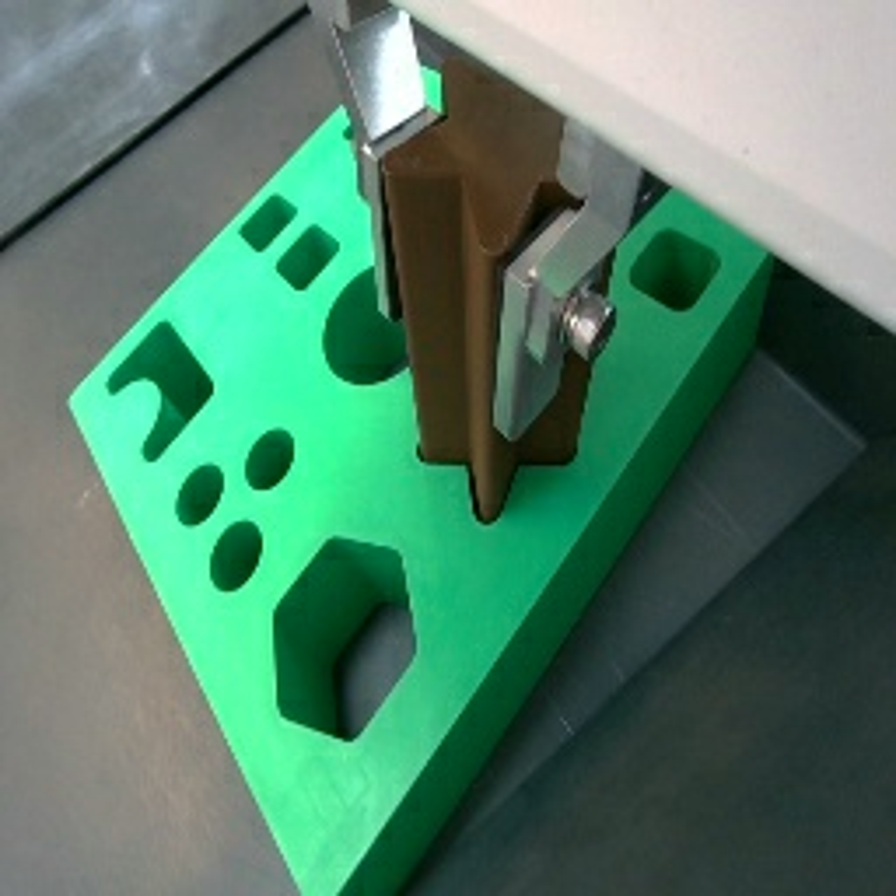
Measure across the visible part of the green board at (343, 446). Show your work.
Physical span ≈ 22.2 cm
Edge pixels: (145, 317), (582, 602)
Apparent span = sqrt((582 - 145)^2 + (602 - 317)^2) = 522 px
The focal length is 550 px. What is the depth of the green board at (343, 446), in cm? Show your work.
Depth = focal length * physical span / apparent span = 550 * 22.2 / 522 = 23.4 cm
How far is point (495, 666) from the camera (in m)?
0.161
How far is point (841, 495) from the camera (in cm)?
19.3
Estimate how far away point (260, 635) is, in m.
0.187
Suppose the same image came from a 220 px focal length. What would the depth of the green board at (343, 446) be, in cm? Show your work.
Depth = focal length * physical span / apparent span = 220 * 22.2 / 522 = 9.4 cm
